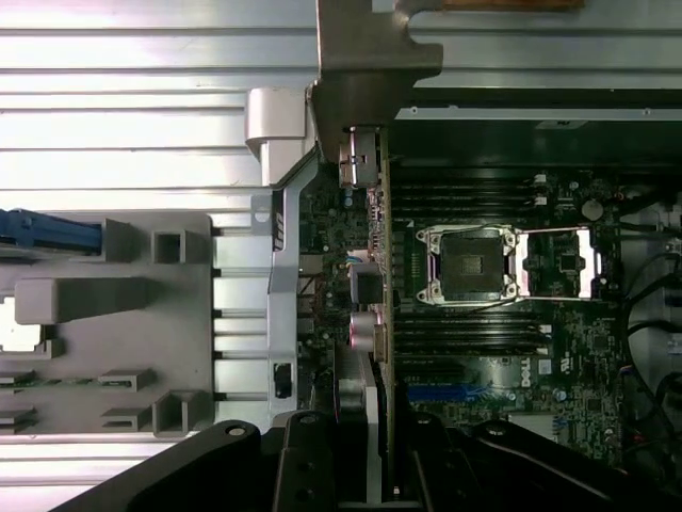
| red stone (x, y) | not in the image |
| distance from camera to the CPU socket (m) | 0.387 |
| motherboard (x, y) | (501, 353) |
